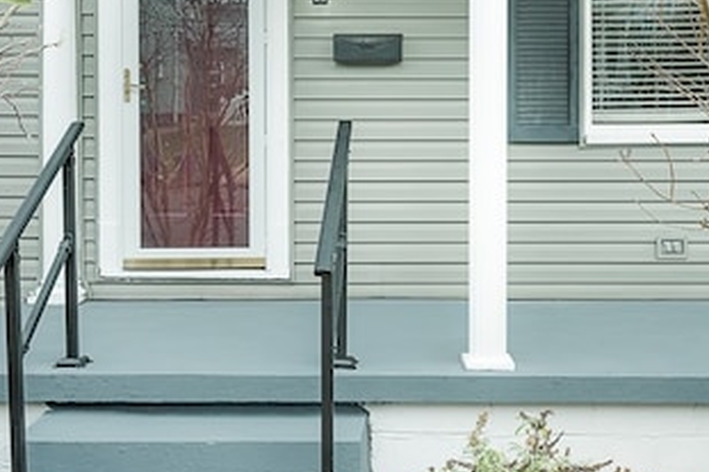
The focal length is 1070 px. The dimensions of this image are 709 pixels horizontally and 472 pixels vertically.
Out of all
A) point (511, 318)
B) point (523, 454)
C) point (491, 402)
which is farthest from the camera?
point (511, 318)

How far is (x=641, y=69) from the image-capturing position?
5.55m

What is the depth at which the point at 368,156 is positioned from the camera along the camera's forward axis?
565 centimetres

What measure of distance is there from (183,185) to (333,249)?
226cm

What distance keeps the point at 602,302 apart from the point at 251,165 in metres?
1.97

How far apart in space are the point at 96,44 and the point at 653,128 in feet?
9.62

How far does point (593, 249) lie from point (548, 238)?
0.82ft

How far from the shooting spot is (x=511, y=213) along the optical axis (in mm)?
5618

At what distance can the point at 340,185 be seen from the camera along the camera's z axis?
3.84 m

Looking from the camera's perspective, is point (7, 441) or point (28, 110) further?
point (28, 110)

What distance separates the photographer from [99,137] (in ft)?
18.3

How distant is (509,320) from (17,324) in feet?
7.83

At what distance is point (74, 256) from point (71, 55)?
1.64 m

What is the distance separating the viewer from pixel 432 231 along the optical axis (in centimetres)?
568

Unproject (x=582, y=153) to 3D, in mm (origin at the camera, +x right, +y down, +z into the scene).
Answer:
(1200, -432, 5583)

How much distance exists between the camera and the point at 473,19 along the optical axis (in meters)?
3.95

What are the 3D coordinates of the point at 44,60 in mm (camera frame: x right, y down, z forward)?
(-1579, -899, 5499)

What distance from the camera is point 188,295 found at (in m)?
5.70

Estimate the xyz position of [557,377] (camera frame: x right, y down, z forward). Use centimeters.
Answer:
(75, 52, 399)

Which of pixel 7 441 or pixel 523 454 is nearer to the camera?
pixel 523 454

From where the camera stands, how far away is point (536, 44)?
5503 mm

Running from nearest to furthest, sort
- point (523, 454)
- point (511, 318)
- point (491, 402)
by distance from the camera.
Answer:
point (523, 454) < point (491, 402) < point (511, 318)

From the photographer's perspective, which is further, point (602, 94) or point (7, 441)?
point (602, 94)
